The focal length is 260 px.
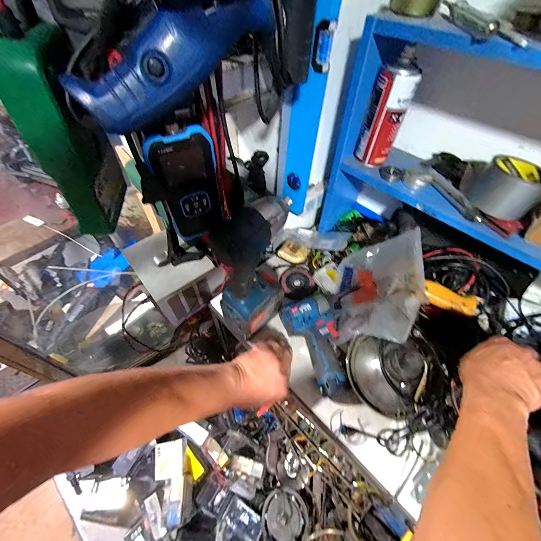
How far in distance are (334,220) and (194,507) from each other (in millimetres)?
1195

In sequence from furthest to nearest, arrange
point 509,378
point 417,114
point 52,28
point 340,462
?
point 340,462, point 417,114, point 509,378, point 52,28

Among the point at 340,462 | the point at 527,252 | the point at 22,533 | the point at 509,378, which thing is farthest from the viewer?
the point at 22,533

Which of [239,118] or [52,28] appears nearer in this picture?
[52,28]

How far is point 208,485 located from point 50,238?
1.670m

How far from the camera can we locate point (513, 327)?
1.629 feet

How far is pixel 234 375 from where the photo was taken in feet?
1.314

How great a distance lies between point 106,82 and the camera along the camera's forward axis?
20.4cm

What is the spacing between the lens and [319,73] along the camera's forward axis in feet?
1.267

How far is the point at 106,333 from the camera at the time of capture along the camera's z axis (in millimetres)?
1265

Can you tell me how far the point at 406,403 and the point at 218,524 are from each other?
1075mm

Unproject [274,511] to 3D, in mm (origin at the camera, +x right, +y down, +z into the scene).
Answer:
(17, 902, 970)

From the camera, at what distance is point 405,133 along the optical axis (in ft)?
1.803

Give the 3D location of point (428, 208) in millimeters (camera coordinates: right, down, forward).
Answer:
(287, -113, 471)

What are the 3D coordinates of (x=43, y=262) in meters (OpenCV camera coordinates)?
(-1.657, -0.055, 1.890)

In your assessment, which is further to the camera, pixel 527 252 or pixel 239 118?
pixel 239 118

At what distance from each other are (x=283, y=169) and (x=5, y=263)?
1.912m

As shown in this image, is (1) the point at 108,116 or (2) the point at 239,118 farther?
(2) the point at 239,118

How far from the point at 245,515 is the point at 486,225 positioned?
123.1 centimetres

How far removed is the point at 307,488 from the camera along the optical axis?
1.049m

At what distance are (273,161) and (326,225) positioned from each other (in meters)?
0.222

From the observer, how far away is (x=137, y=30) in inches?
7.48

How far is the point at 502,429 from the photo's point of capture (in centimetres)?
27.7
